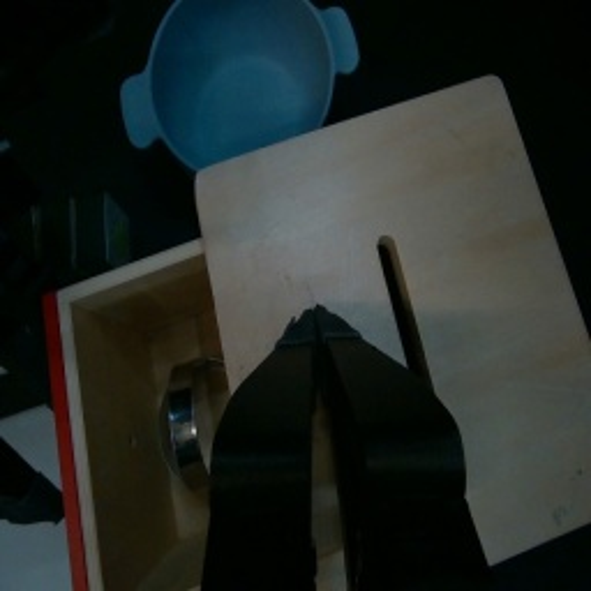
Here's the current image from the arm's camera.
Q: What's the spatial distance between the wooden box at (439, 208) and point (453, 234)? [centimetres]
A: They're about 1 cm apart.
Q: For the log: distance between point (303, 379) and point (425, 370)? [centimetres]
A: I get 6 cm.
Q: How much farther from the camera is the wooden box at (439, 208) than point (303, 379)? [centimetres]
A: Depth difference is 4 cm.
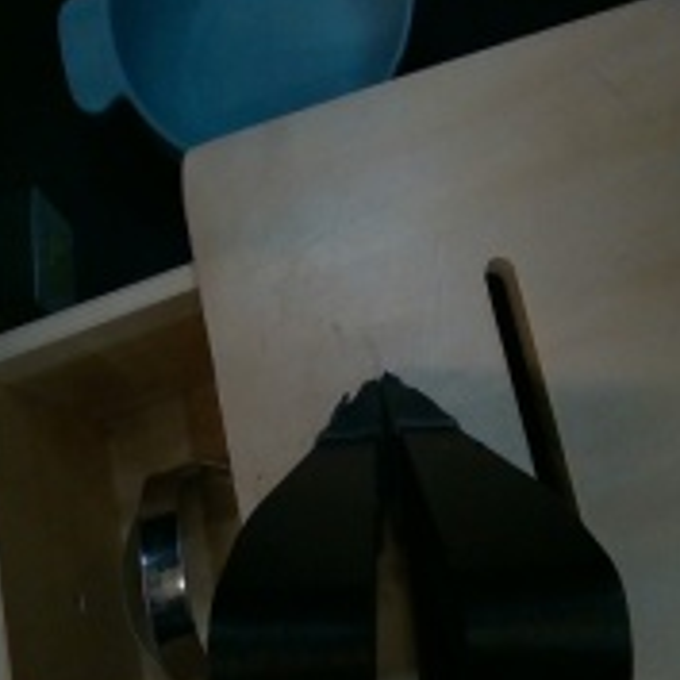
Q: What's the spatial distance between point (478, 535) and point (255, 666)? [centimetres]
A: They're about 3 cm apart.
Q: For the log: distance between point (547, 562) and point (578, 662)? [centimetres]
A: I get 1 cm.
